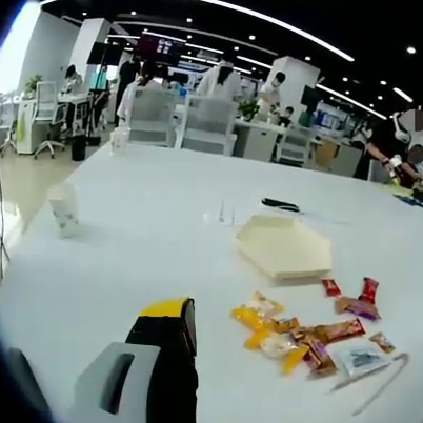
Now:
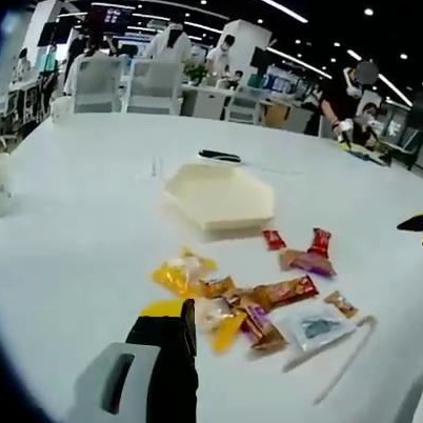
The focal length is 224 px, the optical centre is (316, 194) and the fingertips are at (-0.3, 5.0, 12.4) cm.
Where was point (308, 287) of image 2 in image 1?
[357, 328]
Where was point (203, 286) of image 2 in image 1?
[274, 323]
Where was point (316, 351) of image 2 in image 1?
[359, 377]
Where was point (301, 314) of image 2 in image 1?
[350, 348]
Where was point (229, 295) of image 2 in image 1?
[296, 331]
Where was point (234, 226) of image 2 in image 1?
[298, 275]
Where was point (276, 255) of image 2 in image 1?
[332, 300]
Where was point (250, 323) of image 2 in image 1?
[312, 353]
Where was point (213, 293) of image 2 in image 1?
[281, 329]
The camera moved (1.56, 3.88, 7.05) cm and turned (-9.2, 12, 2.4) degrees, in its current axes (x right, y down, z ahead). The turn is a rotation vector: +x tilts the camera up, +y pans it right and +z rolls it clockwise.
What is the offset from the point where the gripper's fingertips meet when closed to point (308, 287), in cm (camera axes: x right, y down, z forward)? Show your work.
Same point in image 1: (357, 328)
Lens distortion: too large to triangulate
Depth by eye: about 27.2 cm
Right of the camera: about -1.0 cm
Down from the camera: about 12.0 cm
Offset = (right, down, depth) - fingertips = (-1.0, 12.0, 27.2) - (-0.3, 5.0, 12.4) = (-0.7, 7.0, 14.8) cm
If I closed now, would that point be between the fingertips? no
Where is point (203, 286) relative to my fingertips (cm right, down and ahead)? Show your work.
Same point in image 1: (274, 323)
Lens distortion: too large to triangulate
Depth by eye: about 20.9 cm
Right of the camera: about -12.5 cm
Down from the camera: about 10.1 cm
Offset = (right, down, depth) - fingertips = (-12.5, 10.1, 20.9) - (-0.3, 5.0, 12.4) = (-12.2, 5.1, 8.5) cm
If I closed now, would that point be between the fingertips? no
